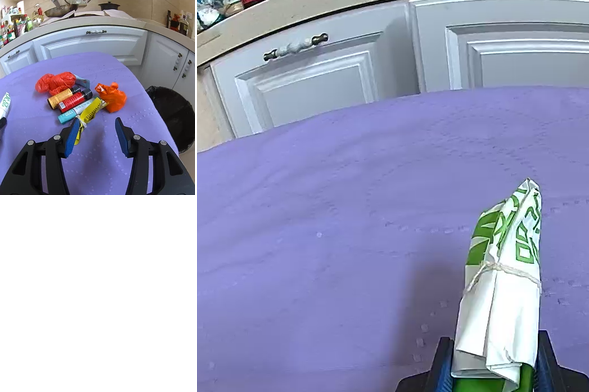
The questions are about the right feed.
From the lens, the purple cloth table located at [291, 250] is about 21.1 cm away.
Of the folded white-and-green bag located at [504, 277] and the spot at pixel [238, 278], the camera is closer to the folded white-and-green bag located at [504, 277].
From where the picture was taken, the spot at pixel [502, 217] is about 12.2 cm away.
The range from the camera to the spot at pixel [316, 282] is 18.3 cm.
From the viewpoint, the spot at pixel [449, 26] is farther than the spot at pixel [444, 103] by approximately 14.0 cm.
From the lens, the spot at pixel [198, 313] is about 18.9 cm away.
The camera depth at the spot at pixel [544, 49] is 47.0 cm.
Straight-line distance, the purple cloth table located at [291, 250] to the folded white-and-green bag located at [504, 277]: 14.6 cm.
